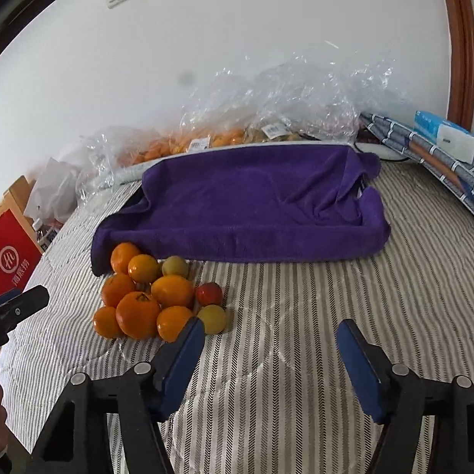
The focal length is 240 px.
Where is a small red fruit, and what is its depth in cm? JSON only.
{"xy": [209, 293], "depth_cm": 19.4}
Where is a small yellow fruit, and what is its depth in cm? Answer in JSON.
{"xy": [213, 315], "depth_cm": 18.3}
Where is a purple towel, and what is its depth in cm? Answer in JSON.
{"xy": [266, 203], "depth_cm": 29.0}
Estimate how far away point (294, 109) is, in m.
0.378
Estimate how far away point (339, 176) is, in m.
0.302
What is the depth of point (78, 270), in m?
0.264
